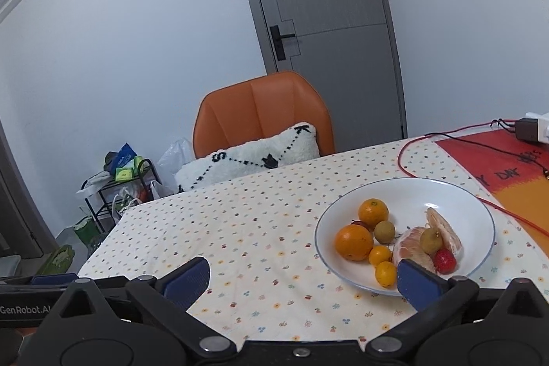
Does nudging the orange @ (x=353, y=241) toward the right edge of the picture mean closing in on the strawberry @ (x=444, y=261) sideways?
yes
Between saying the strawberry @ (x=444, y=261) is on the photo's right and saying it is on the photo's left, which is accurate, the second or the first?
the first
